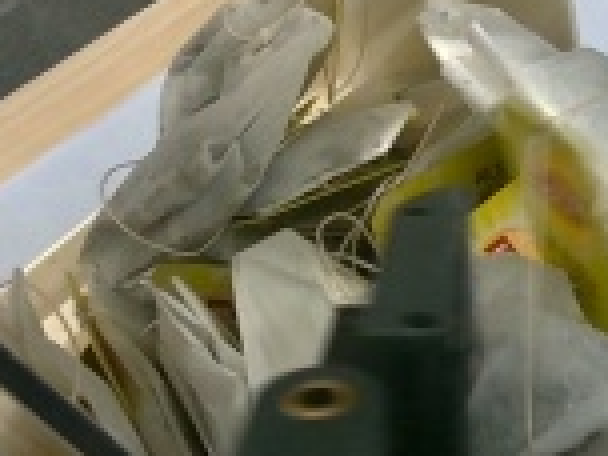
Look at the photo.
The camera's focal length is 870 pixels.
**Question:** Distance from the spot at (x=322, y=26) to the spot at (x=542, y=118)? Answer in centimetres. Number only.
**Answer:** 5.1

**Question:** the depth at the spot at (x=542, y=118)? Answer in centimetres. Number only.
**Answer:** 12.8

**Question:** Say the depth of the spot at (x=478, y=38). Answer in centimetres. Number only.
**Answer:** 14.3

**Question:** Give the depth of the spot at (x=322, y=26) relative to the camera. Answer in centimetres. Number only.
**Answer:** 16.1

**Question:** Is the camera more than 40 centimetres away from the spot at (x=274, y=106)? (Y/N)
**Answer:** N

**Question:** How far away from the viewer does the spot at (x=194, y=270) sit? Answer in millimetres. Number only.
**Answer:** 142

